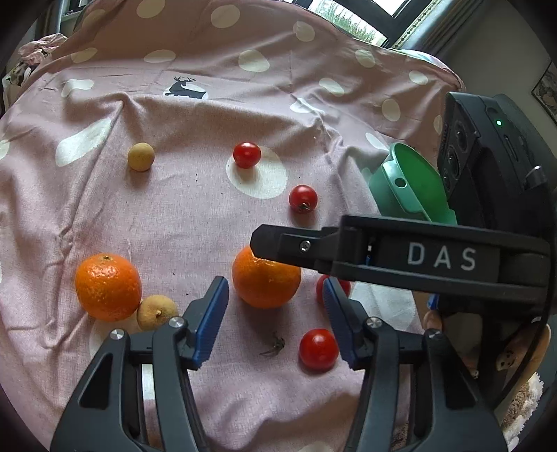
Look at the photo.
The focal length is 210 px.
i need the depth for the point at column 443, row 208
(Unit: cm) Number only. 29.7
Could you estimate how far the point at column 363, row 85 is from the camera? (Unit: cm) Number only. 46.2
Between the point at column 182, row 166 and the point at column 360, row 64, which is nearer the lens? point at column 182, row 166
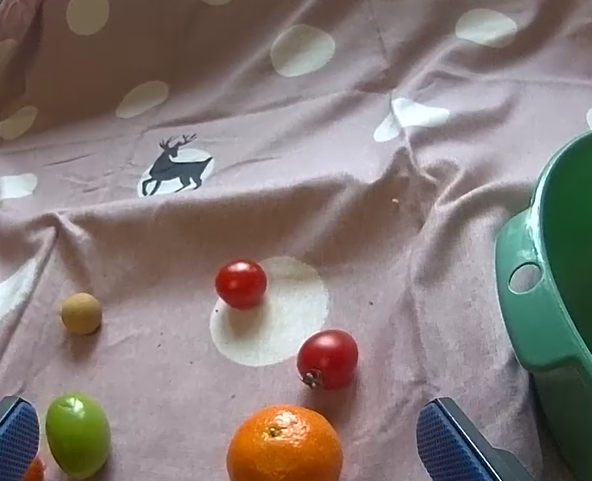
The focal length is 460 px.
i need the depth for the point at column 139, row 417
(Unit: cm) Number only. 21.7
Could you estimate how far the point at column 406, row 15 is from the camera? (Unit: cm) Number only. 43.6
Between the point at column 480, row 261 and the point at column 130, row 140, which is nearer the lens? point at column 480, row 261
